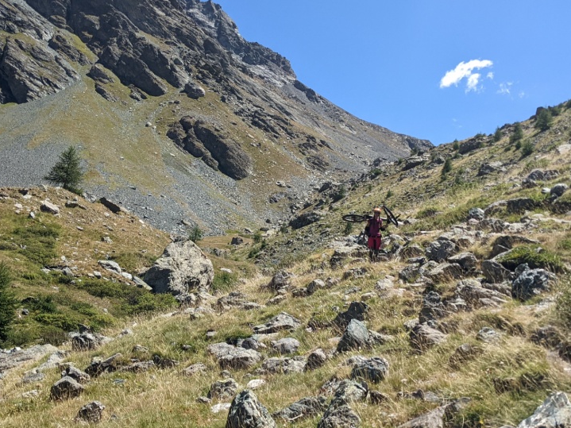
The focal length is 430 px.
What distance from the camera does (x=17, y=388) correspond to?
37.7ft

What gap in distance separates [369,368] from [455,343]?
1.56m

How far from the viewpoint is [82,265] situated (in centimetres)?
2970

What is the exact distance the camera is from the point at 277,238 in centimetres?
5385

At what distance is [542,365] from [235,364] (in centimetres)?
675

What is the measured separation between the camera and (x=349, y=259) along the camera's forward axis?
64.5 feet

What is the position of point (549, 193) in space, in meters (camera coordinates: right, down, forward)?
(11.33, -0.86, 18.53)

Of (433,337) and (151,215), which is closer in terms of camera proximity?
(433,337)

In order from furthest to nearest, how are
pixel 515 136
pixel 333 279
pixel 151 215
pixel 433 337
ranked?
pixel 151 215 > pixel 515 136 > pixel 333 279 > pixel 433 337

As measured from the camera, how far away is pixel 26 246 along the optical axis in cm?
2948

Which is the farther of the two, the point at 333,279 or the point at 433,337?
the point at 333,279

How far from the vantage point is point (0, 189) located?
118 feet

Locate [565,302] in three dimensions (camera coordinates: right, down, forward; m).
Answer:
(4.66, 1.48, 7.18)

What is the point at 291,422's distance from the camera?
21.4 ft

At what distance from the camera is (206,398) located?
8273 mm

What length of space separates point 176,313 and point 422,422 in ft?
49.9

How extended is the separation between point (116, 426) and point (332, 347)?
481 cm

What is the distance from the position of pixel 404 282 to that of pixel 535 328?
6.24m

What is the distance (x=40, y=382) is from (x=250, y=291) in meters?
9.89

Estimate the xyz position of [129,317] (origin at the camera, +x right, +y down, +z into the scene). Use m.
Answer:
(-8.56, 5.68, 23.53)

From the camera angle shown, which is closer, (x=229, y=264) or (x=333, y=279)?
(x=333, y=279)

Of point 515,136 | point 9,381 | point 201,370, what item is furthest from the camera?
point 515,136

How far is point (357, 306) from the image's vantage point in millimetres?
11431
